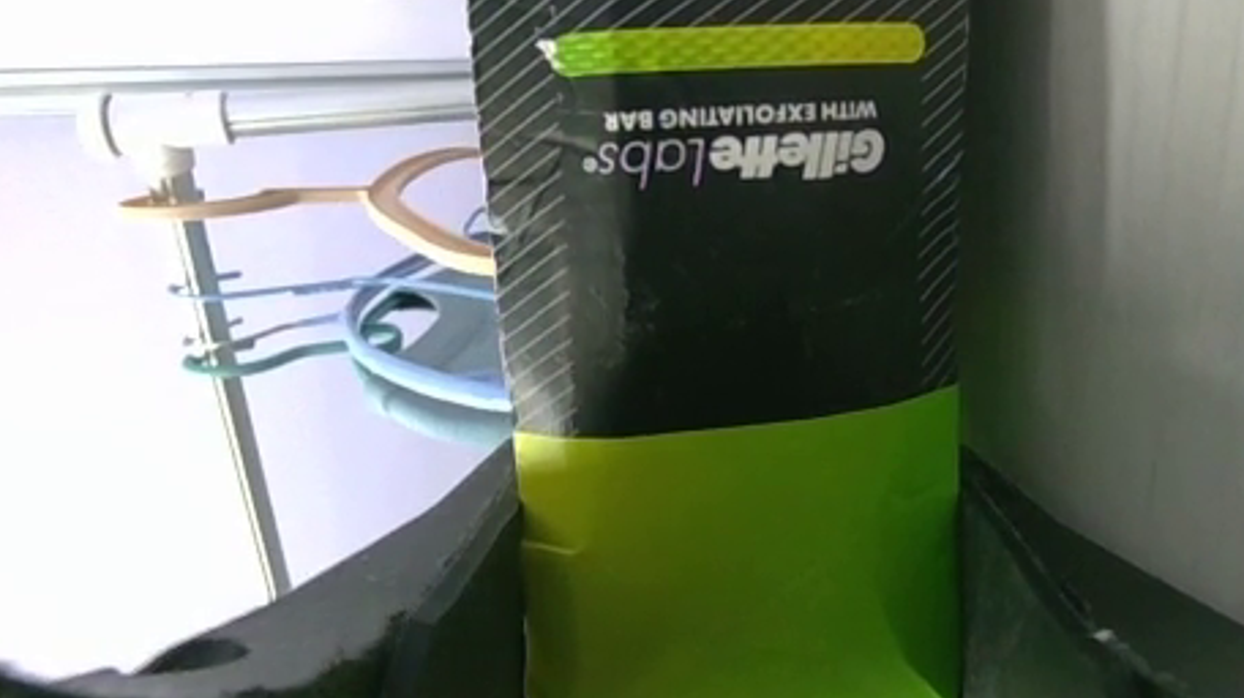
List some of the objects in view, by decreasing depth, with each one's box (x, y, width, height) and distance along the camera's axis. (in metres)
1. plastic clothes hanger: [180, 314, 224, 65]; 0.555 m
2. plastic clothes hanger: [120, 147, 374, 131]; 0.499 m

